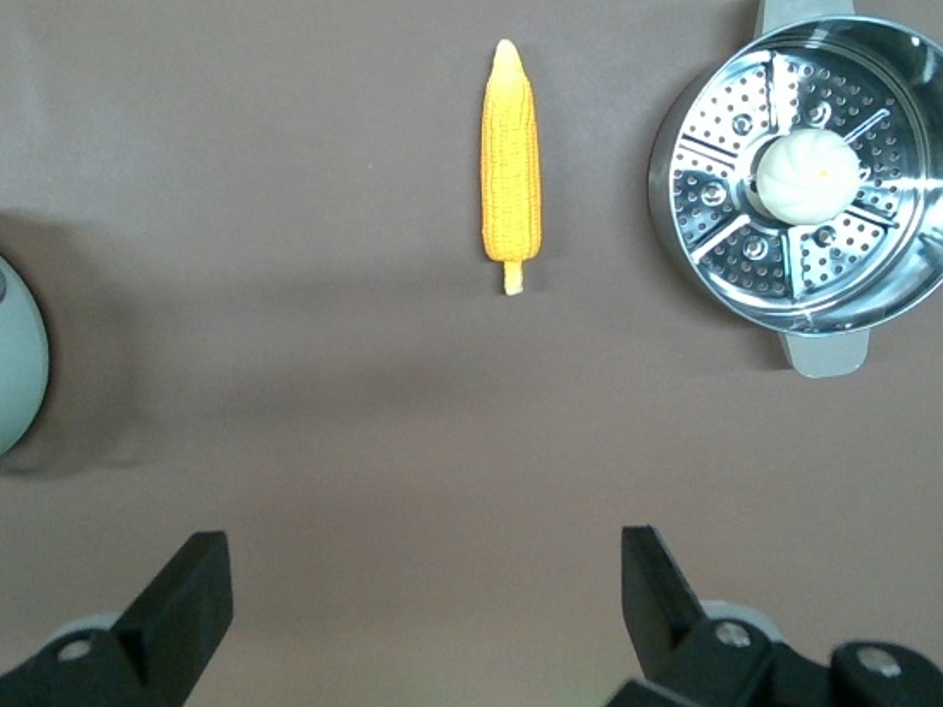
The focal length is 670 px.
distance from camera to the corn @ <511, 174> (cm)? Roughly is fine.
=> 54cm
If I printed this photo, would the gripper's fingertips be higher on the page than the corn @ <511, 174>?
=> no
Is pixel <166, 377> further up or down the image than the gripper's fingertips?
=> up
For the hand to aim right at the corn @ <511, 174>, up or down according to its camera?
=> up
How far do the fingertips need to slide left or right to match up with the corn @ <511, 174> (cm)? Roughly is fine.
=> right: 5cm
